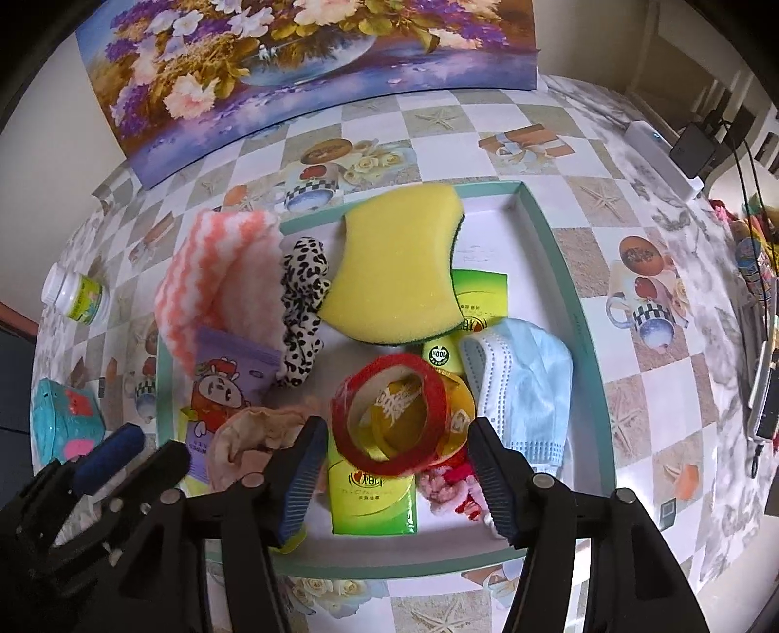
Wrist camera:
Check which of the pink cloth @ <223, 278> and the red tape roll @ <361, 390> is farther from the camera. The pink cloth is farther.
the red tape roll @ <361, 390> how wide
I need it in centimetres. Just about 4.5 cm.
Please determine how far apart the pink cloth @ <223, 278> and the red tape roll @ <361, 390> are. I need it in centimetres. Roughly 10.8 cm in a straight line.
